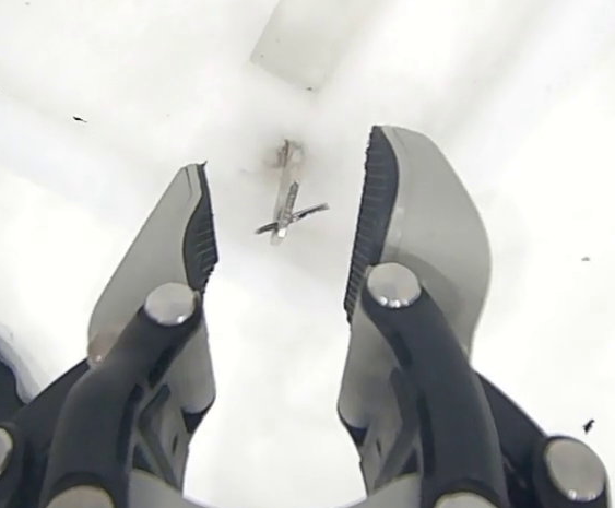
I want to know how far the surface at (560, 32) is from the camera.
About 12.1 centimetres
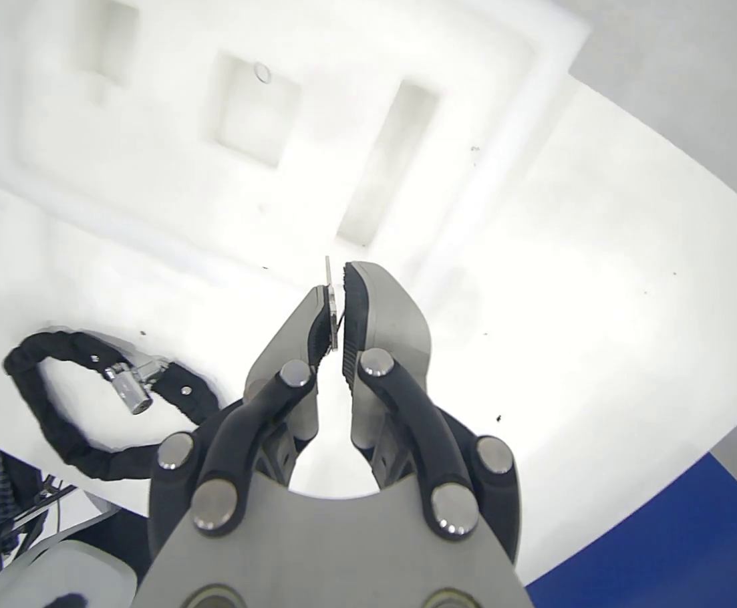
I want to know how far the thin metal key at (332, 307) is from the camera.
About 11.9 centimetres
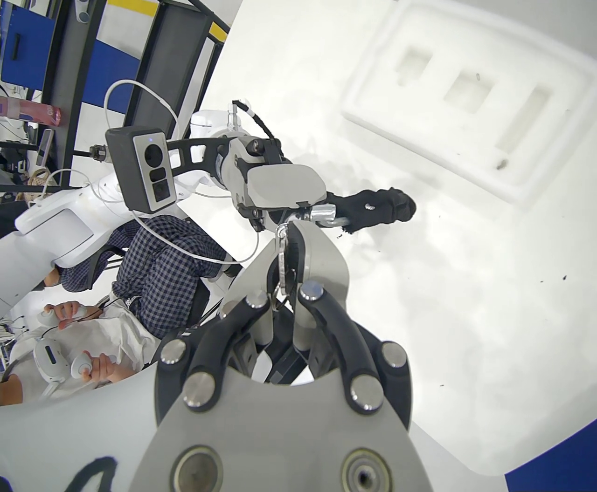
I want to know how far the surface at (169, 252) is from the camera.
About 82.5 centimetres
